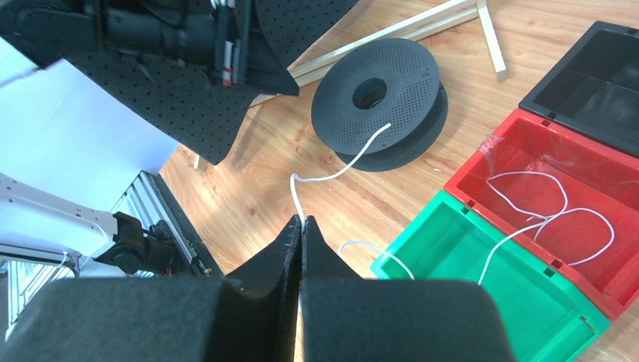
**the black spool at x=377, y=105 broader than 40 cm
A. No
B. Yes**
A.

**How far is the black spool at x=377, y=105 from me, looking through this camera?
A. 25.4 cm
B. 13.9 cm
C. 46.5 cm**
C.

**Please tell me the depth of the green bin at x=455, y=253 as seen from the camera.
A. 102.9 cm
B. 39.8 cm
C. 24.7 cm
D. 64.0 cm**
B.

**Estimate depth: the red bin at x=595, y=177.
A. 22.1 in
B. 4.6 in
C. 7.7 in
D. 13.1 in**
D.

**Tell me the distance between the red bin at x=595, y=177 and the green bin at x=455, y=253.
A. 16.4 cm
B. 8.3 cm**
A.

